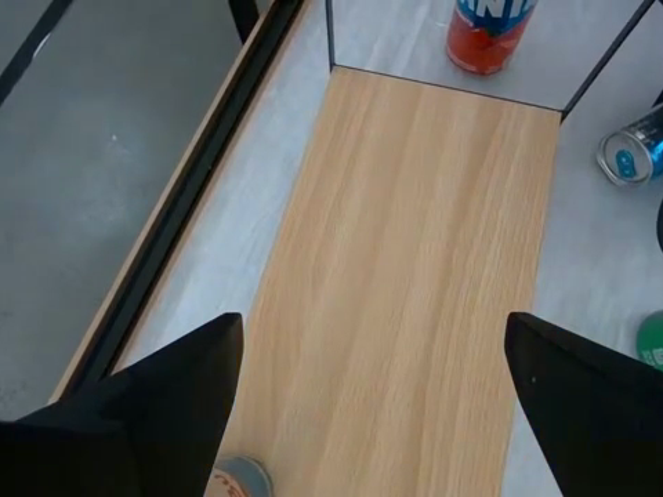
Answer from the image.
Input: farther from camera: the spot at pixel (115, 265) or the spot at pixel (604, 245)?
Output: The spot at pixel (115, 265) is the farther one.
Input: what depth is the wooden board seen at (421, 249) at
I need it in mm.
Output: About 339 millimeters from the camera.
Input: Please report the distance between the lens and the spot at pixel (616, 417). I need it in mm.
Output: The spot at pixel (616, 417) sits about 69 millimeters away.
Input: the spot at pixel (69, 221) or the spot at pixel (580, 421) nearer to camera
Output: The spot at pixel (580, 421) sits closer.
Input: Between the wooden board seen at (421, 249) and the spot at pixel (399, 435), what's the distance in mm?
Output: I get 133 millimeters.
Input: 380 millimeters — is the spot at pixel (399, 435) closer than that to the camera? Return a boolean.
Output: true
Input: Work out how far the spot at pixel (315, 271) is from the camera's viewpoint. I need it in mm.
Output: Somewhere near 336 millimeters.
